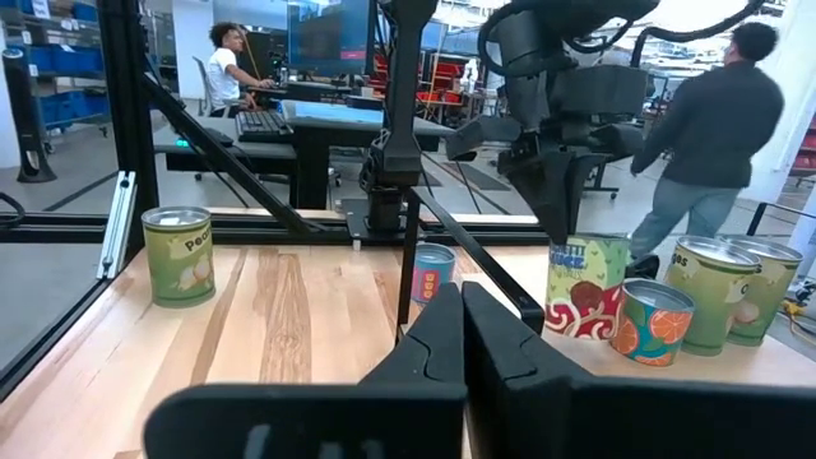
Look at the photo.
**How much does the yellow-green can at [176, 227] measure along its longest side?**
11.1 cm

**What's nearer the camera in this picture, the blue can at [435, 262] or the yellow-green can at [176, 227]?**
the yellow-green can

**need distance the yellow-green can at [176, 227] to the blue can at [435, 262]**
29.2 cm

